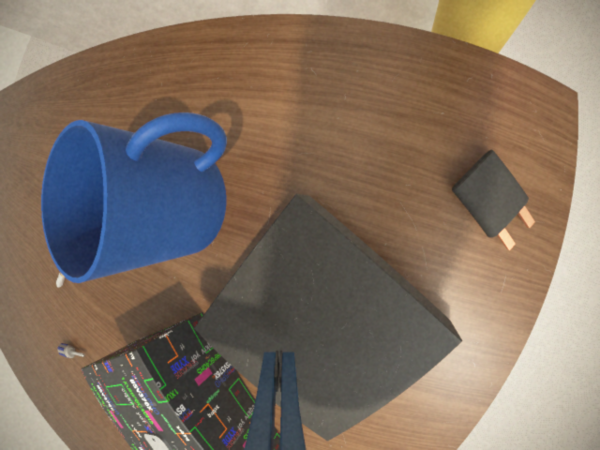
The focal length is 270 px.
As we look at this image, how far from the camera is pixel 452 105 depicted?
156 millimetres

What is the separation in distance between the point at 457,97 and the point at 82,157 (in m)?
0.264

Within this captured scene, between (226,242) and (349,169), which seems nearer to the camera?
(349,169)

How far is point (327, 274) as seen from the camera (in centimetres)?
15.2

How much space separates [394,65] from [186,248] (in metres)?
0.198

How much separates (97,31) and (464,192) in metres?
1.195

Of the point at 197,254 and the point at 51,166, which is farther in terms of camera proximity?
the point at 197,254

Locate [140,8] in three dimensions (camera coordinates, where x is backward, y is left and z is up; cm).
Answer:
(-51.7, 46.4, 62.7)

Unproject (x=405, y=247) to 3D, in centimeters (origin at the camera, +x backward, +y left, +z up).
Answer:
(-17.2, -7.0, -1.5)

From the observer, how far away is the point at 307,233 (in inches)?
6.03

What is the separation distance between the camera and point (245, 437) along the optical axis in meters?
0.172

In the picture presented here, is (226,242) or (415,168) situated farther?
(226,242)

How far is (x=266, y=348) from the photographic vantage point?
165 millimetres

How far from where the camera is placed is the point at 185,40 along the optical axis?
0.687ft

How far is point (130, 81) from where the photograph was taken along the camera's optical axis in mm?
231

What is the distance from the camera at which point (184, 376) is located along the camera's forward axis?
0.534 feet

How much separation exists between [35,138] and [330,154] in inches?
21.20
